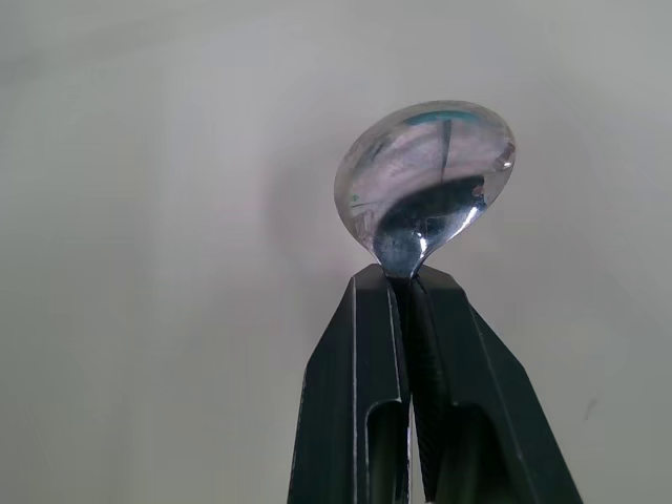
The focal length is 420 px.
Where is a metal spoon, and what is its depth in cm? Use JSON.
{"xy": [426, 185], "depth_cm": 9.1}
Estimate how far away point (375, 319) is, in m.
0.072
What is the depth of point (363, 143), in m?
0.102
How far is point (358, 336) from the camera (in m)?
0.069
